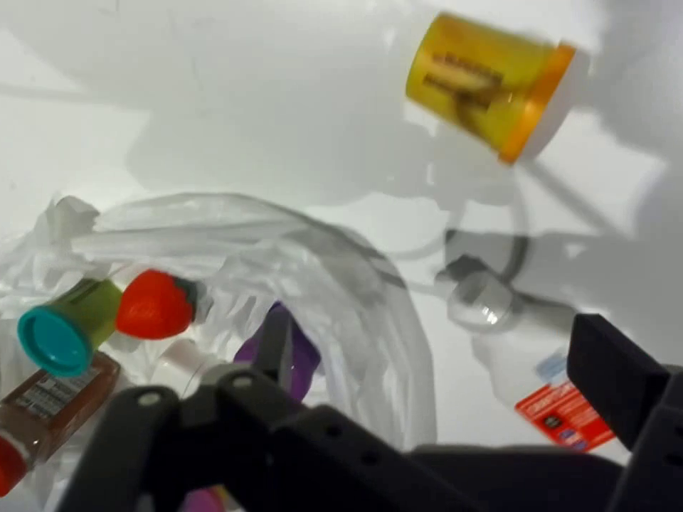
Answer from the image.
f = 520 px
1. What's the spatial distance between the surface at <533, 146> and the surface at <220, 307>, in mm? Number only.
209
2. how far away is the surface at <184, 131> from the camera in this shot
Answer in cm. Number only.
30.0
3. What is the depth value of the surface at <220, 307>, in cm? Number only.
33.7
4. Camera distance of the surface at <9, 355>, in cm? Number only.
38.8
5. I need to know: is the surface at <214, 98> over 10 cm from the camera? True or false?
True
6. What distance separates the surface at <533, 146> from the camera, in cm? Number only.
25.1
